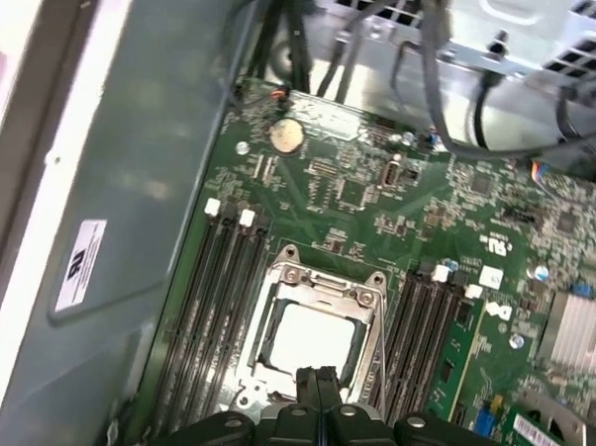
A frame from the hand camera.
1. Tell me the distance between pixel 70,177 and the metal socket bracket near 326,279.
6.5 in
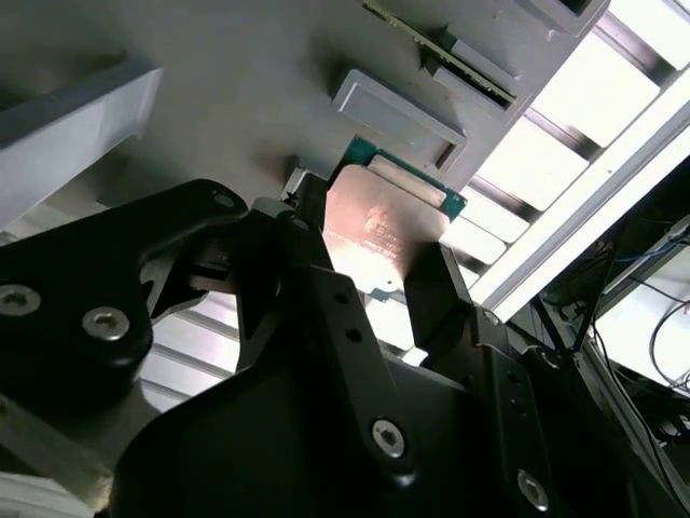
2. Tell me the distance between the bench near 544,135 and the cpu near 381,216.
4.1 in
